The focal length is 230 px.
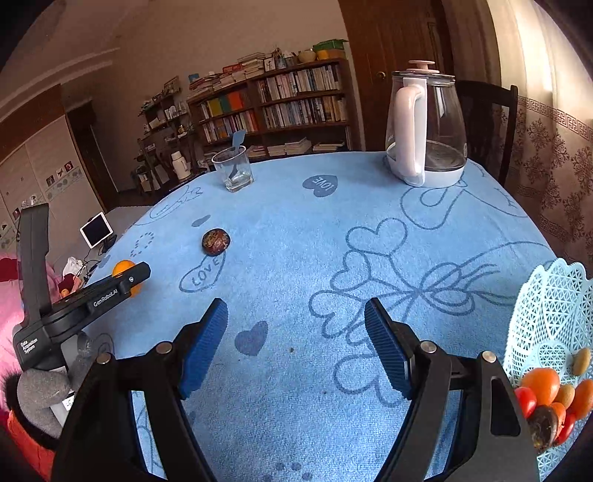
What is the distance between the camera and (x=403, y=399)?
0.121 metres

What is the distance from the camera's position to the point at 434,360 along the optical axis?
2.43 inches

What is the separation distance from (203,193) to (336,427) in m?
0.478

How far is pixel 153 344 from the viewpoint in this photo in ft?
0.649

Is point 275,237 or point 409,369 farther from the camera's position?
point 275,237

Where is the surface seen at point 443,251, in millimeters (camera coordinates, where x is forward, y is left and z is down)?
(210, -163, 10)

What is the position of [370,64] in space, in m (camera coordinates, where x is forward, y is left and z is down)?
(1.297, -0.595, -1.385)

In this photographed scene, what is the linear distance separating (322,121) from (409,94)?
1634 millimetres

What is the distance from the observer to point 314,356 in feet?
0.547

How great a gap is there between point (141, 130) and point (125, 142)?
0.675 metres

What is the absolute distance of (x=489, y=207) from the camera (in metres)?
0.239

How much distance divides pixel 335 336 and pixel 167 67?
3.113m

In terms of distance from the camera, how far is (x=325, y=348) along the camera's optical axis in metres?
0.170

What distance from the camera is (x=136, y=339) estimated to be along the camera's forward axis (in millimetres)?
206

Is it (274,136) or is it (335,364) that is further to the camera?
(274,136)

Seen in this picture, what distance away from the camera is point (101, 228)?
1105 mm

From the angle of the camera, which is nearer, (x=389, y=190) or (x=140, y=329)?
(x=140, y=329)
